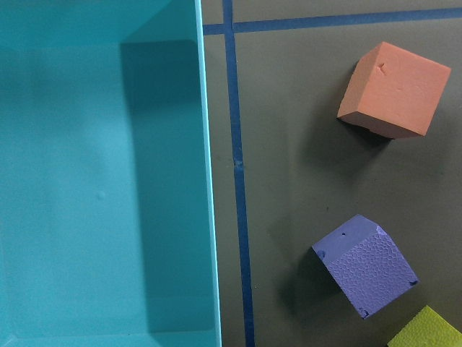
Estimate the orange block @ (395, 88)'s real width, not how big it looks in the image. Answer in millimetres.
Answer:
80 mm.
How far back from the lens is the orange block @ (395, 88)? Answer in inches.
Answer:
11.0 in.
